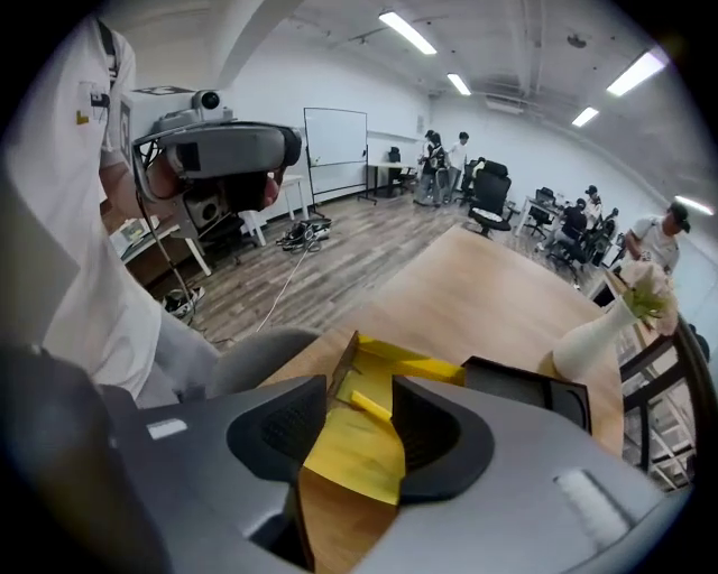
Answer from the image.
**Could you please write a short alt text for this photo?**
A wide-angle view from a gripper over a wooden table, with several people in a bright room behind it.

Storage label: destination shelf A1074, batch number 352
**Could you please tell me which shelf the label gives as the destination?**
The label gives shelf A1074 as the destination.

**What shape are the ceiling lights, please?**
Long, thin rectangles

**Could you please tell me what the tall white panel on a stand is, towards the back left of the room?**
A whiteboard

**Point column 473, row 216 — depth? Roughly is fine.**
1825 mm

